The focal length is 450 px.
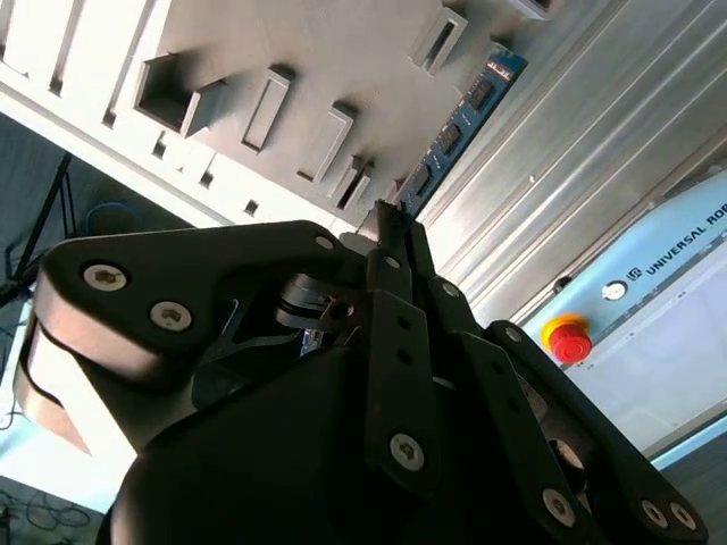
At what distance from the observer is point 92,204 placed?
126.9 cm

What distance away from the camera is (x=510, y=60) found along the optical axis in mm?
142

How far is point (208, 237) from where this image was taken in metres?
0.10

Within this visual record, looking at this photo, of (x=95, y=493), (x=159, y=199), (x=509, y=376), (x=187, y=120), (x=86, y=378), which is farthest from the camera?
(x=95, y=493)

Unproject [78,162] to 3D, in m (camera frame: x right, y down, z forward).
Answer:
(-0.763, -0.286, 1.201)

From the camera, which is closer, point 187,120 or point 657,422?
point 187,120

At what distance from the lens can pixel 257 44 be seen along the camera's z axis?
0.943 ft

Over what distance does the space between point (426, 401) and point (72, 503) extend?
8.453 ft

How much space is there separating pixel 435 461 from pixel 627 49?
31.1 cm

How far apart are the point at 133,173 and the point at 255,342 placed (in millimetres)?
294

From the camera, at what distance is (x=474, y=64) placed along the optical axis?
0.29 meters

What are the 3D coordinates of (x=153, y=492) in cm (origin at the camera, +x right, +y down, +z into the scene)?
(-2.5, 2.7, 5.3)

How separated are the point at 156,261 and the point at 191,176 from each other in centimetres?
28.4

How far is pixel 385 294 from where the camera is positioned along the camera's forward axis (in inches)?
4.11

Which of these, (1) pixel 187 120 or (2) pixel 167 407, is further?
(1) pixel 187 120

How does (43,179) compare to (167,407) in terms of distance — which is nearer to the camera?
(167,407)

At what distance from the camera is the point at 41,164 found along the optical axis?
122.8cm

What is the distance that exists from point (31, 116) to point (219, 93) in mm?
149

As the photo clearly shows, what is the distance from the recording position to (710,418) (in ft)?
1.29

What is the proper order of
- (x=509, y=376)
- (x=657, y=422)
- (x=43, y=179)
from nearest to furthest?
(x=509, y=376)
(x=657, y=422)
(x=43, y=179)

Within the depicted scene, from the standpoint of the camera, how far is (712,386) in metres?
0.38

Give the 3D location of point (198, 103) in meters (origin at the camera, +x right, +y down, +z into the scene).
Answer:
(-0.100, -0.101, 0.273)

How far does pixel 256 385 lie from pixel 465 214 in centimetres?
29.4
